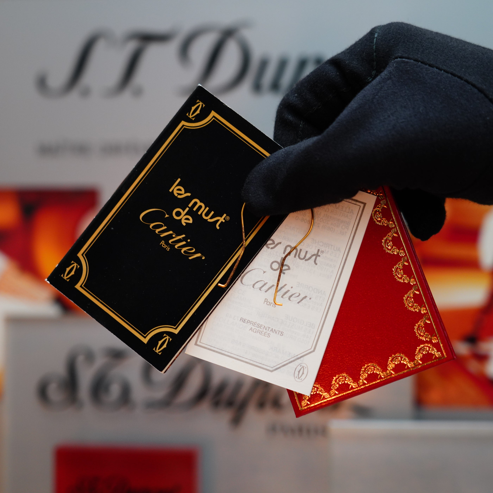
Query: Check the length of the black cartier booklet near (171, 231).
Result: 9.1 centimeters.
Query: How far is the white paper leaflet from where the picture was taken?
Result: 18.8 centimeters.
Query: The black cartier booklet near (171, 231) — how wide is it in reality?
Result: 5.4 centimeters.
